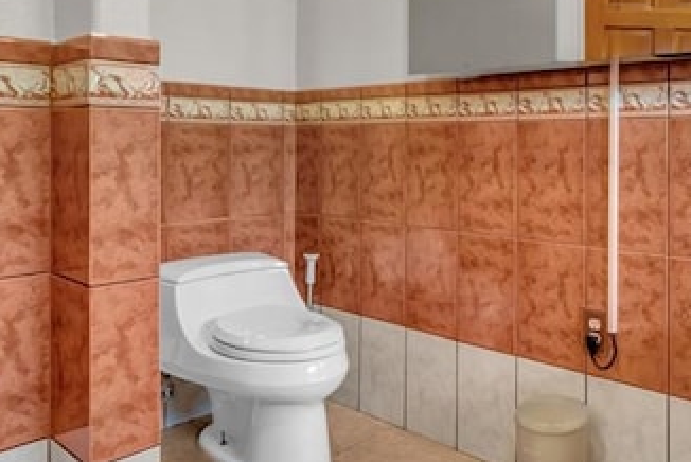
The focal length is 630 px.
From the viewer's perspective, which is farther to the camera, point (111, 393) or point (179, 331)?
point (179, 331)

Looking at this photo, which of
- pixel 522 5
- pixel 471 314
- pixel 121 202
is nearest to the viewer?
pixel 121 202

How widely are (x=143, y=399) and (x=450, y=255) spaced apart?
1.04 m

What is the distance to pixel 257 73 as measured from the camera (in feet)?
8.75

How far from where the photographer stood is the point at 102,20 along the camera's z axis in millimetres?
1431

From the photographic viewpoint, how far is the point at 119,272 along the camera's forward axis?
1.50 meters

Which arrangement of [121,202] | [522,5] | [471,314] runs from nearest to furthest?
1. [121,202]
2. [522,5]
3. [471,314]

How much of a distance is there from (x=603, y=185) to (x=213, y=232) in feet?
4.96

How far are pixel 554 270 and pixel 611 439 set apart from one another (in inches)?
19.6

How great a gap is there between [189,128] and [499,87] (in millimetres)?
1196

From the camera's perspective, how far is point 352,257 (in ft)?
8.43

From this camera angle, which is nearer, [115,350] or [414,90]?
[115,350]

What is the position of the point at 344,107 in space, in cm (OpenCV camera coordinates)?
(1, -50, 254)

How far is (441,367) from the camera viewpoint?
2.26m

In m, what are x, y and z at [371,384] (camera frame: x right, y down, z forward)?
(0.13, 0.58, 2.55)

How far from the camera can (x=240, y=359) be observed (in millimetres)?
2016

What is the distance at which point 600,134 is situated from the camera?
1700 millimetres

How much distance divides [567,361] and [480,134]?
2.50ft

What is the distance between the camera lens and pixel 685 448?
5.27 ft

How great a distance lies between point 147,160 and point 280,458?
3.48 ft

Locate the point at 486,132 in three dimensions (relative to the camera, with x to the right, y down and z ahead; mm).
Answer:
(467, -325, 2008)

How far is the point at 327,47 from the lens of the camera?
2.59m

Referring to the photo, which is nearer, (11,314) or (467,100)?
(11,314)
